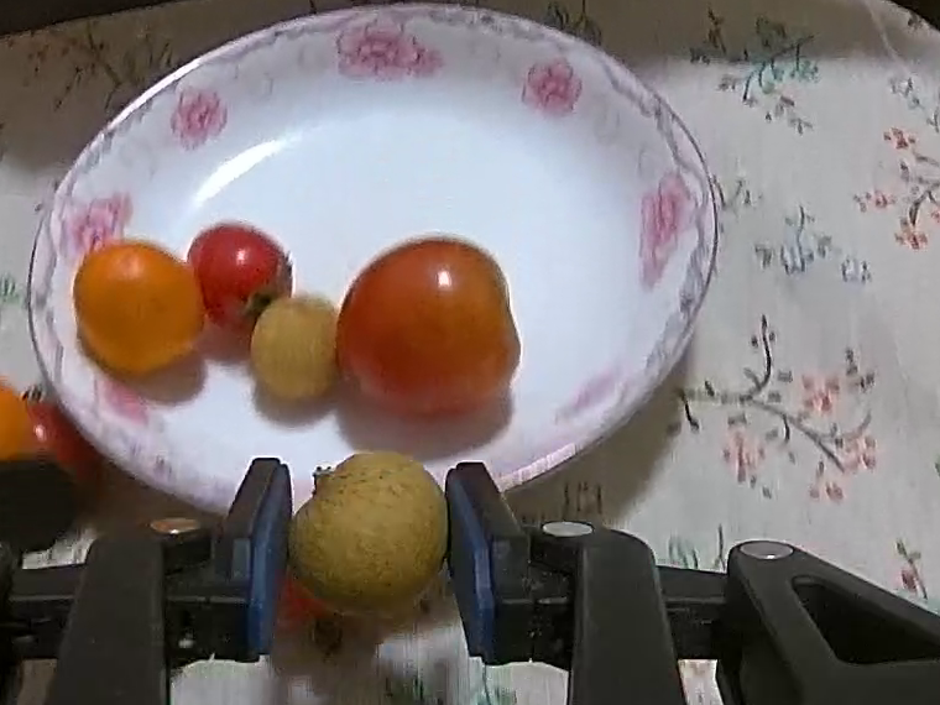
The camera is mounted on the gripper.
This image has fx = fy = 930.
**After spinning the image half a turn, is the small red tomato at pixel (238, 269) on the right-hand side?**
yes

**If the robot shifts sideways to the camera's left, does it go toward or away from the floral cloth at pixel (912, 278)?**
away from

**Starting at the small yellow fruit at pixel (296, 346) in the picture, which horizontal direction leads away from the orange fruit at pixel (139, 306), right or left?**
right

